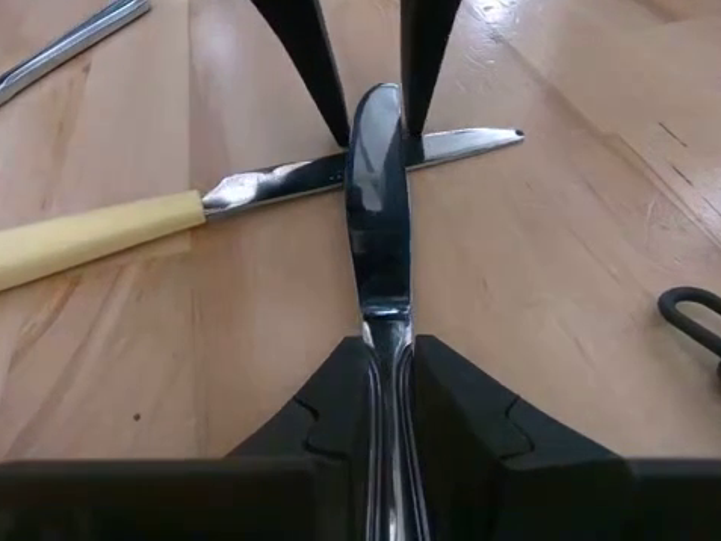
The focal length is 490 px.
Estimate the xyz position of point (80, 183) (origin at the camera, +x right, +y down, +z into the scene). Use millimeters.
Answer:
(-70, -22, 121)

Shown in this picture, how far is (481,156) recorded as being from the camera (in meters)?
0.121

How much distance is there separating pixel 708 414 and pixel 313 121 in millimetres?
107

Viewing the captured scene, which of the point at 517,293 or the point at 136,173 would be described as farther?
the point at 136,173

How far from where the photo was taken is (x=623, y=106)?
0.133 metres

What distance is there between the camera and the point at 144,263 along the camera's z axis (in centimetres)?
10.6

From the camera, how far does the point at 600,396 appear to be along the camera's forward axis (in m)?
0.083

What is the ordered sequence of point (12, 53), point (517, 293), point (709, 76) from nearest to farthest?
1. point (517, 293)
2. point (709, 76)
3. point (12, 53)

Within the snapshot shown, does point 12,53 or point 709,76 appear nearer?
point 709,76

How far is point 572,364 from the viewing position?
0.086 metres

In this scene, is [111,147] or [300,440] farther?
[111,147]

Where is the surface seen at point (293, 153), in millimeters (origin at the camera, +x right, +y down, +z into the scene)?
(-17, -30, 124)

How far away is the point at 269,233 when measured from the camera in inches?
4.29

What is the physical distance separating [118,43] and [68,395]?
5.83 inches

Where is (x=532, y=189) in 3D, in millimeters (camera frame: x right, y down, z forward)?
(39, -19, 113)

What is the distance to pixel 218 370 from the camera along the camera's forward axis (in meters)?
0.089

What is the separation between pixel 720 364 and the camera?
8.5 centimetres

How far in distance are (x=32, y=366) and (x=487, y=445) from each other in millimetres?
84

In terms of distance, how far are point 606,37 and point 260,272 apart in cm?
13.3

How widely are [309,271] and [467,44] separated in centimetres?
9.9

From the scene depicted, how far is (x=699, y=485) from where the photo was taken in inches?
1.41

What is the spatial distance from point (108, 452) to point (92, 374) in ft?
0.054

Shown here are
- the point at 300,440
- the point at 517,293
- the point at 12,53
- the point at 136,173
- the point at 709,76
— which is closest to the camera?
the point at 300,440
